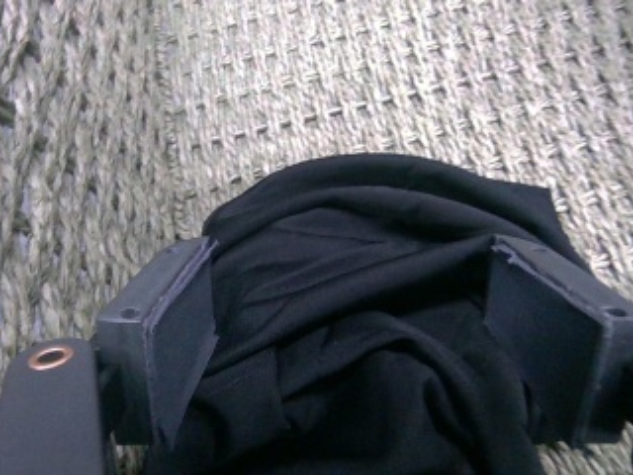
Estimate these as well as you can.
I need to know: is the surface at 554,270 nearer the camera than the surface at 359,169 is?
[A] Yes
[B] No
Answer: A
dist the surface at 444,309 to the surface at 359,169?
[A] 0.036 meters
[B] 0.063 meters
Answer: B
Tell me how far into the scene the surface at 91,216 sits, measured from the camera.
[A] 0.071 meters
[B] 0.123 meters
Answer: B
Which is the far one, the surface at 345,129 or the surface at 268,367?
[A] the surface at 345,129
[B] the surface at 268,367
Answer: A
